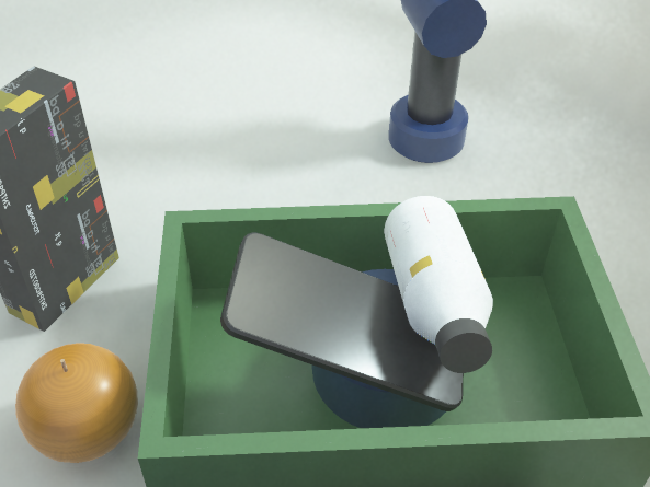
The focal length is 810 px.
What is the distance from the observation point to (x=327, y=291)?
0.50 m

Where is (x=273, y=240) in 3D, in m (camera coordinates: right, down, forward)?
(-0.033, -0.002, 0.507)

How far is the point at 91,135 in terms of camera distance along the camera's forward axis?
766mm

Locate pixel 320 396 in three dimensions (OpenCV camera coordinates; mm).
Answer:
(-3, 106, 558)

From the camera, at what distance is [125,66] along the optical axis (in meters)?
0.85

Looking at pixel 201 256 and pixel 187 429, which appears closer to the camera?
pixel 187 429

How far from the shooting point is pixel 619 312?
521 millimetres

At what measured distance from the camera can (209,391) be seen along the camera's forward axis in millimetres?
560

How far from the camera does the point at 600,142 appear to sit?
763 mm

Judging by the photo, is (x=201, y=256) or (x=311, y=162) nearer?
(x=201, y=256)

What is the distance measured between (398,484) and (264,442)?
0.09 m

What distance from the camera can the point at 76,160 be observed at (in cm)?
55.9

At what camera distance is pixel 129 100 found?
806 mm

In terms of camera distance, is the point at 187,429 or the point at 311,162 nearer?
the point at 187,429

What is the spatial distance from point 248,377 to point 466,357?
0.575 ft

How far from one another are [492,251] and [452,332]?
0.578ft

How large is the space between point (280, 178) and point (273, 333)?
278mm
